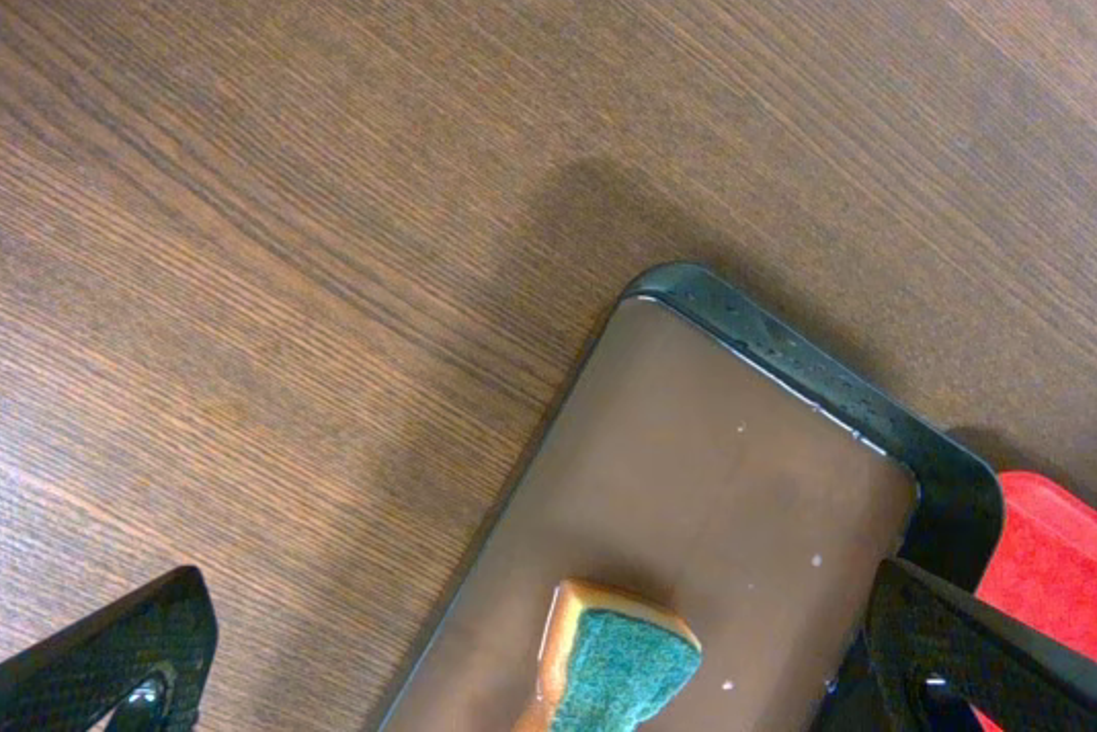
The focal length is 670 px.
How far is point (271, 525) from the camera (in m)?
0.240
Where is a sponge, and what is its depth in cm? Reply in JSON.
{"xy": [616, 661], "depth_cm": 24.0}
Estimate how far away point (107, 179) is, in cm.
22.8
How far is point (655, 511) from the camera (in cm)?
27.2
